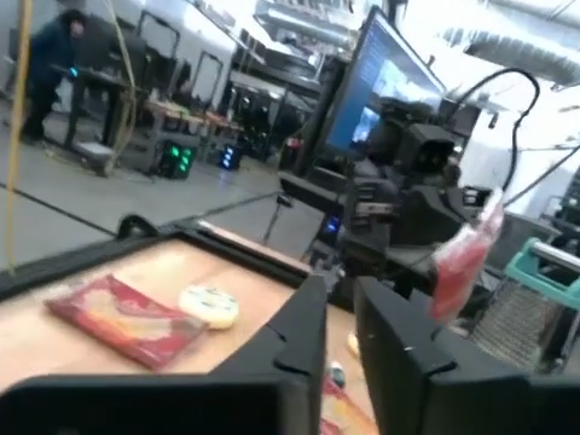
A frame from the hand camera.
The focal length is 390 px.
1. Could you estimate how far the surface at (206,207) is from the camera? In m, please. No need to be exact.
Approximately 4.18 meters.
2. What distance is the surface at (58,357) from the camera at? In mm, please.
About 383 millimeters from the camera.
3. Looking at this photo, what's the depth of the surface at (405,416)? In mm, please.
Looks like 69 millimeters.
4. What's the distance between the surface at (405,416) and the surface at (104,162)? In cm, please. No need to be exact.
Approximately 433 centimeters.
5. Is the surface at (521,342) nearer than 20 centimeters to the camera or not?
nope
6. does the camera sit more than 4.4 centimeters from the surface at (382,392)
yep
